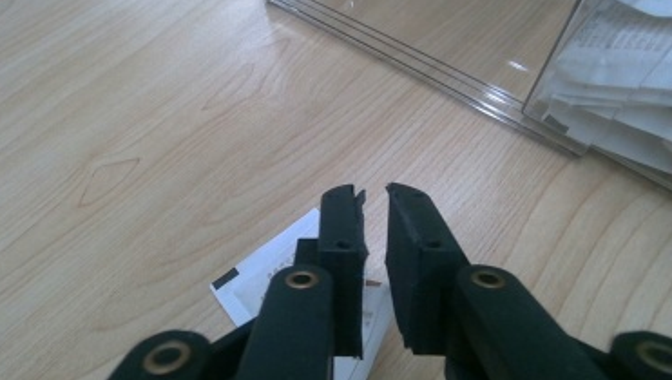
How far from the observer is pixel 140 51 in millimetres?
215

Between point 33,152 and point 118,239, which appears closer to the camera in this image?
point 118,239

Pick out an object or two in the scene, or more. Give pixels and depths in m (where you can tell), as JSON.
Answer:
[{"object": "clear box wall", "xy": [419, 60]}, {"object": "white paper packet", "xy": [259, 272], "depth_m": 0.147}]

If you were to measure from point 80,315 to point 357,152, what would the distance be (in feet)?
0.411

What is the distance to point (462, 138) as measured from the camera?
0.565 ft

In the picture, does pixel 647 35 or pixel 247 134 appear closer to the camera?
pixel 647 35

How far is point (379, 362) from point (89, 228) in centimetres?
12.8

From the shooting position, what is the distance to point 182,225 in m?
0.159

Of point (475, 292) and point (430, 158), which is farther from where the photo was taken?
point (430, 158)

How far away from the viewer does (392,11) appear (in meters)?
0.218

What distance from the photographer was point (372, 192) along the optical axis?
162 mm

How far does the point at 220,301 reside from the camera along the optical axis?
14.2cm

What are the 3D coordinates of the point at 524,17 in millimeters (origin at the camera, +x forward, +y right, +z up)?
(208, 99, 91)

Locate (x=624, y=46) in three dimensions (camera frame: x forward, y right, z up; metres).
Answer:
(0.134, 0.098, 0.049)

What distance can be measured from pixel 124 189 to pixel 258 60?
9.2 cm

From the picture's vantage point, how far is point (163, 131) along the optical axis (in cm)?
18.5

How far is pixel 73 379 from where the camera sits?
13.2 centimetres

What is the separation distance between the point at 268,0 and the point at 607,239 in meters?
0.204
